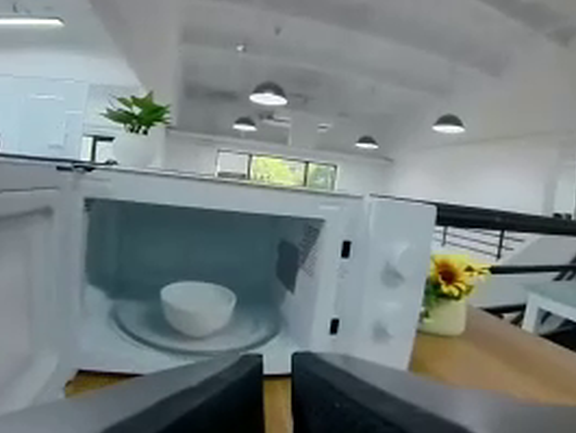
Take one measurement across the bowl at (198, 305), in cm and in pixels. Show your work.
True size ≈ 8.8 cm
Opposite edges: (164, 310), (233, 310)
Size in pixels = 233 - 164 = 69 px
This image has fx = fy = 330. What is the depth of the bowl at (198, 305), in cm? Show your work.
Depth = focal length × true size / size in pixels = 330 × 8.8 / 69 = 42.1 cm
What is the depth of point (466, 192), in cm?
548.5
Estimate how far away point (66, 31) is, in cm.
412.8
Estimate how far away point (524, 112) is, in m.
4.666
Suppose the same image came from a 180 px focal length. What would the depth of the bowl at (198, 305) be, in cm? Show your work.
Depth = focal length × true size / size in pixels = 180 × 8.8 / 69 = 23.0 cm
